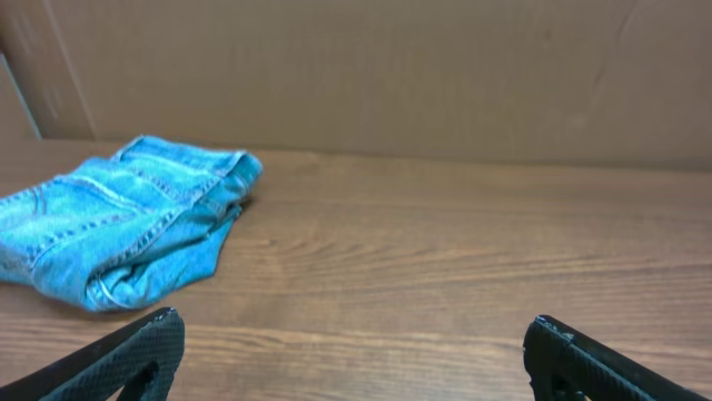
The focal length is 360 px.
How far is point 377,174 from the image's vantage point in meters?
0.558

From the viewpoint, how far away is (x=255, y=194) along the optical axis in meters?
0.488

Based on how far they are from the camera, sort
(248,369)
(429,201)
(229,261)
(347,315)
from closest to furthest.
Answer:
(248,369)
(347,315)
(229,261)
(429,201)

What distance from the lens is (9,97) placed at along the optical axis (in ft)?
1.865

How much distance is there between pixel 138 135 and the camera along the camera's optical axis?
619 millimetres

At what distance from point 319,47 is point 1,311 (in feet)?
1.496

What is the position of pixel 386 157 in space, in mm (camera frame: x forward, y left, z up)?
(615, -47, 74)

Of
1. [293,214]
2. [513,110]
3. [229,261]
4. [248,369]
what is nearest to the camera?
[248,369]

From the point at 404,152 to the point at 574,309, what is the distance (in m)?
0.361

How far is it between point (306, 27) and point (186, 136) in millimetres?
281

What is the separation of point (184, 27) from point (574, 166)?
666 millimetres

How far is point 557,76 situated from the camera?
1.770ft

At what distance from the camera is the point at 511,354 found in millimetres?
289

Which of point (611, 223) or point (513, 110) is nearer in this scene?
point (611, 223)

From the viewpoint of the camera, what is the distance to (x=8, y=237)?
294mm

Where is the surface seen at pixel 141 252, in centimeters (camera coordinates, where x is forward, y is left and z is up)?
(30.9, 18.7, -4.4)

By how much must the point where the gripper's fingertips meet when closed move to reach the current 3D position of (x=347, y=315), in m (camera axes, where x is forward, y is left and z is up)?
(0.220, 0.009, -0.066)

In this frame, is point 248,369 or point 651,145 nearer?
point 248,369

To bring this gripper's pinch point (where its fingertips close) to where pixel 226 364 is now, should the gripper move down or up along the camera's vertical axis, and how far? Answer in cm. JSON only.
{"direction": "down", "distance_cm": 8.8}

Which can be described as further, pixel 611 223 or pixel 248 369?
pixel 611 223

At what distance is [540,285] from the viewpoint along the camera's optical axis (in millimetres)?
362

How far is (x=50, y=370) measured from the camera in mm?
61

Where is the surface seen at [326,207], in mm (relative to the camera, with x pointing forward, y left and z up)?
(467, 41, -8)

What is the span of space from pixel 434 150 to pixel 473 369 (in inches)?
15.95

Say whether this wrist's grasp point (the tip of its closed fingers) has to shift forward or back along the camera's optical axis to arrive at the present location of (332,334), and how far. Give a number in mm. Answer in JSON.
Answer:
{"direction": "forward", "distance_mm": 202}

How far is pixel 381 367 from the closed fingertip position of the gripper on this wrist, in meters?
0.202

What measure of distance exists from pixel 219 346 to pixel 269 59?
413mm
